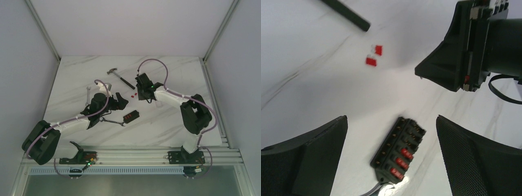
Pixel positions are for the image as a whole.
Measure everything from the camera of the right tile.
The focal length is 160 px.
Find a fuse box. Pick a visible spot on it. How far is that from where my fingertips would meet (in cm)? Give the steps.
Where the fingertips would meet: pixel (384, 117), depth ≈ 15.0 cm
Fuse box: pixel (398, 152), depth ≈ 22.9 cm
Forward = object depth − fingertip depth = 22.9 − 15.0 = 7.9 cm
Right of the fingertips ≈ 1.6 cm
Down from the fingertips ≈ 5.8 cm
Total distance = √(forward² + right² + down²) = √(7.9² + 1.6² + 5.8²) = 9.9 cm
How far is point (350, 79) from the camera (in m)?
0.249
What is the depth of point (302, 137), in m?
0.093
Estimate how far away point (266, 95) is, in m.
0.190
